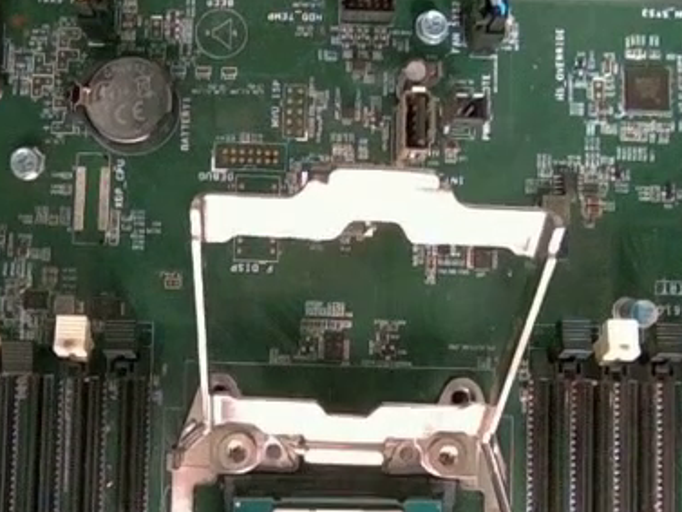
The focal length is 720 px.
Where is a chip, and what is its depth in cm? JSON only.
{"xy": [646, 78], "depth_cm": 17.0}
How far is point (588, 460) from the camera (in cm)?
16.0
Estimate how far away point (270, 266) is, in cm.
16.7
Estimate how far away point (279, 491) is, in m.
0.156
